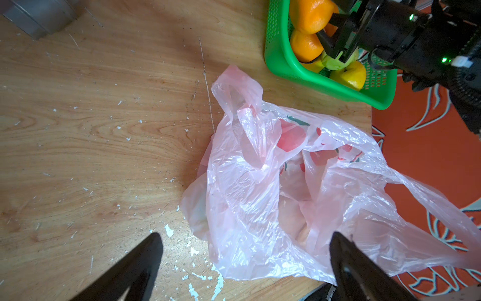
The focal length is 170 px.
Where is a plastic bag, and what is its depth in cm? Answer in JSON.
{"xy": [247, 195], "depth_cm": 19.8}
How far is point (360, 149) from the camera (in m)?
0.263
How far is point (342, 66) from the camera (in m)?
0.357
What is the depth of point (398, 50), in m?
0.230
